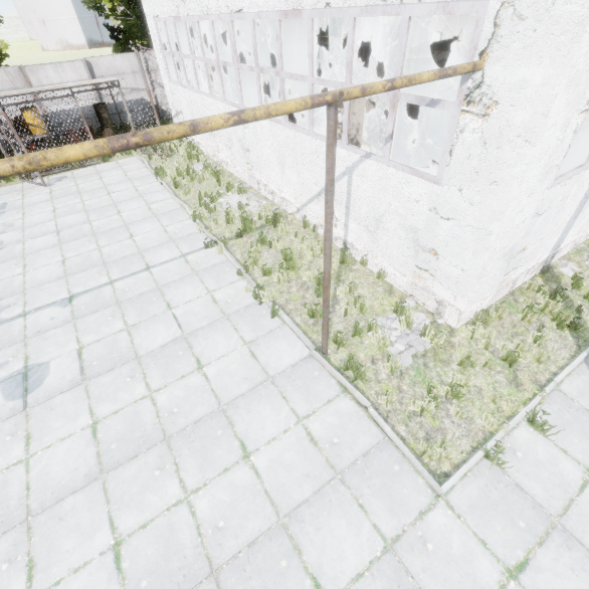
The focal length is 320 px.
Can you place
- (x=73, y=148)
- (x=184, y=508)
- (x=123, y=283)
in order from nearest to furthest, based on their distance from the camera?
(x=73, y=148)
(x=184, y=508)
(x=123, y=283)

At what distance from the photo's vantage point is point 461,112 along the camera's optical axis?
492 cm

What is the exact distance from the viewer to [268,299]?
292 inches

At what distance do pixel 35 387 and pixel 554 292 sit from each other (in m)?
10.9

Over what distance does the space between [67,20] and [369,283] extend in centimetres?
10359

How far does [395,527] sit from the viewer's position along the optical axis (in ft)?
14.4

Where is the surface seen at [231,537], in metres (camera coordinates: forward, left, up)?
(4.35, 0.84, -3.23)

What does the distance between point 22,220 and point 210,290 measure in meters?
8.71

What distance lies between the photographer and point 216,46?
10483mm

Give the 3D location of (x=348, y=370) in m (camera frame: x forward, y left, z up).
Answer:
(6.17, -1.02, -1.44)

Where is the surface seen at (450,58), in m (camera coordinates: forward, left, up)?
(11.26, -5.49, 8.31)

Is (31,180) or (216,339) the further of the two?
(31,180)

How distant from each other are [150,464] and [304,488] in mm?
2423

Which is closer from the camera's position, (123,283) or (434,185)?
(434,185)

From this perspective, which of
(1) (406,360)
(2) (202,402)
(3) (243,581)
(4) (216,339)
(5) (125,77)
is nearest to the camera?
(3) (243,581)

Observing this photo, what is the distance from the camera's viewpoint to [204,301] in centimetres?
778

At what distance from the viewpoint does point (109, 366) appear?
6.46m

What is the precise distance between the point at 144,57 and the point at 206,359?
20.5m

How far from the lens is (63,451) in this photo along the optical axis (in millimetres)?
5245

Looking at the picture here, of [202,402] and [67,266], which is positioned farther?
[67,266]

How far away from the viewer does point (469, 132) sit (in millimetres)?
4948

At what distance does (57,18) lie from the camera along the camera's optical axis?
70.6 m

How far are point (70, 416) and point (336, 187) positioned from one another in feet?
24.5
